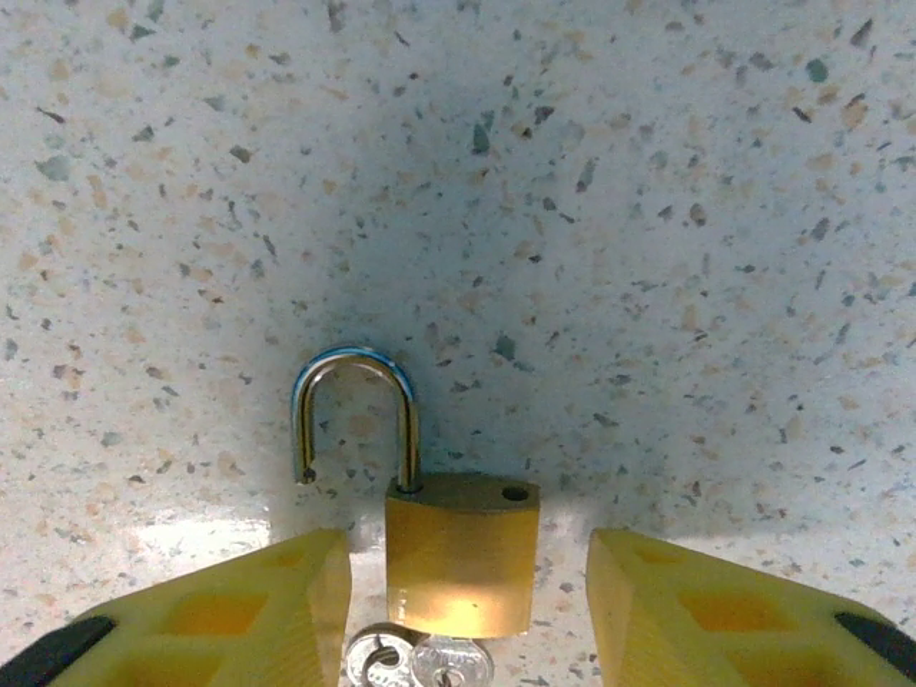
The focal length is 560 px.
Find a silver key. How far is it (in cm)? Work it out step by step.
Position in the image: (444, 661)
Edges: (410, 661), (491, 661)
Size in the image = 491 − 410 = 81 px
Actual size ≈ 1.6 cm
Depth = focal length × actual size / size in the image = 560 × 1.6 / 81 = 11.1 cm
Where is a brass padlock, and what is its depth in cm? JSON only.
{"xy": [460, 530], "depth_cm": 8.6}
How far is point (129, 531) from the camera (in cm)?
9.9
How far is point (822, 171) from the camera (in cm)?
8.2
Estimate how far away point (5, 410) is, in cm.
9.2
